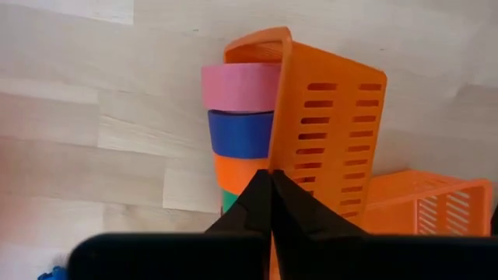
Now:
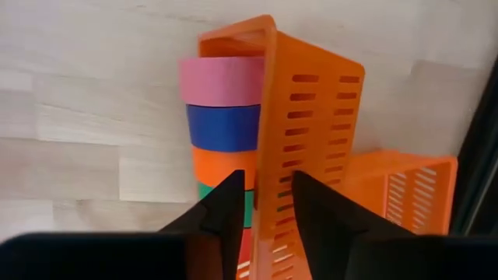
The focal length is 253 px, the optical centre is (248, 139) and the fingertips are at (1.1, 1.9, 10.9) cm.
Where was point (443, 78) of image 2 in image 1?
[492, 102]
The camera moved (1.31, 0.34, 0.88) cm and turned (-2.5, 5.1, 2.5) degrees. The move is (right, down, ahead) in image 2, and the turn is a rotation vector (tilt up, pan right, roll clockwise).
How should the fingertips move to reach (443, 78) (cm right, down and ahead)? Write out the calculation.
In image 1: (492, 102)
Lens distortion: small
Corrected for the turn = (492, 102) rotated by (2.5, -5.1, -2.5) degrees = (452, 84)
Shift in x = 452 - 443 = 9 px, too small to triangulate
Estimated depth: about 21.8 cm
Right of the camera: about 17.1 cm
Down from the camera: about -5.3 cm
From the fingertips = (right, down, depth) - fingertips = (17.1, -5.3, 21.8) - (1.1, 1.9, 10.9) = (16.0, -7.2, 10.9) cm
Between the fingers? no
